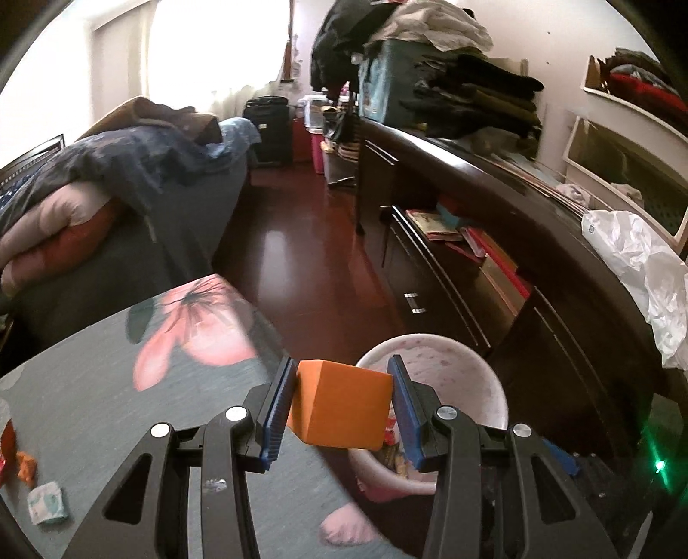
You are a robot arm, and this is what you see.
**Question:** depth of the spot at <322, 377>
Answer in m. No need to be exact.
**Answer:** The estimated depth of the spot at <322, 377> from the camera is 0.09 m.

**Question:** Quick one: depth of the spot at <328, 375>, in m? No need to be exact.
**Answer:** Measured from the camera, the spot at <328, 375> is 0.09 m away.

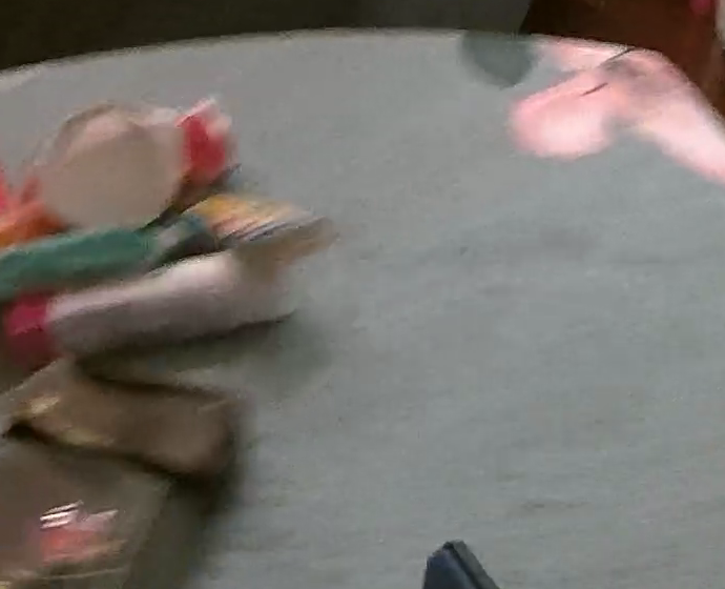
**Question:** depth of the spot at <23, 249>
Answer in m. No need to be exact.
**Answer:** The estimated depth of the spot at <23, 249> from the camera is 0.18 m.

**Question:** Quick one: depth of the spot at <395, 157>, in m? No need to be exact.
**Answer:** Measured from the camera, the spot at <395, 157> is 0.27 m away.

